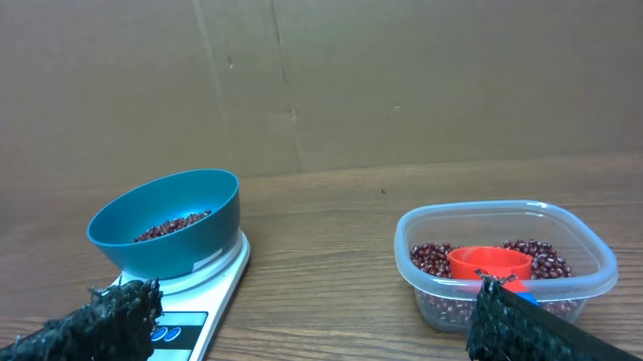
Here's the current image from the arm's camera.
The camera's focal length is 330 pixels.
Question: Is the blue bowl at pixel [193, 191] on the left or right of the gripper as seen in the photo?
Answer: For the blue bowl at pixel [193, 191], it's left.

Question: How far are the fingers' ends from the scale at pixel [197, 292]?
Answer: Distance is 29.5 centimeters.

Question: The red-orange scoop at pixel [500, 262], relative to the gripper: left side or right side?
Answer: Right.

Question: How far in front of the tool tip does the blue bowl at pixel [193, 191] sit along the gripper's axis, ignoring sideways offset?
Answer: Looks like 33.1 centimeters.

